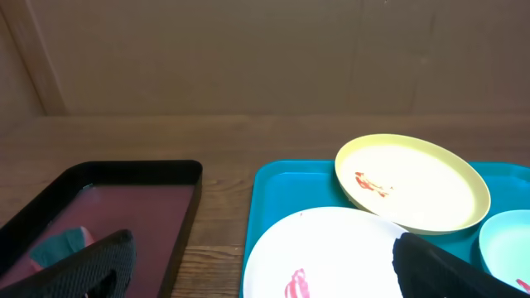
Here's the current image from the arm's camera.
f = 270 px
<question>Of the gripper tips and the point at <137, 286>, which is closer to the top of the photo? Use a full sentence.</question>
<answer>The gripper tips are nearer the top of the photo than the point at <137, 286>.</answer>
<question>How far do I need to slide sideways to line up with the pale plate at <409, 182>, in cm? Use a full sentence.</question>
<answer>The side offset from the fingertips to the pale plate at <409, 182> works out to 20.0 centimeters to the right.</answer>
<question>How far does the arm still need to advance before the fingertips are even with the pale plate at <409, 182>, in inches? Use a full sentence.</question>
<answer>The gripper's remaining advance to be level with the pale plate at <409, 182> is 9.6 inches.</answer>
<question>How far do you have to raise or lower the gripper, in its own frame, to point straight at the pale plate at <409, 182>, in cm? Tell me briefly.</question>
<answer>Move 13.3 centimeters down.</answer>
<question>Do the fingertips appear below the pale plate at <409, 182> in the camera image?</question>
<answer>Yes.</answer>
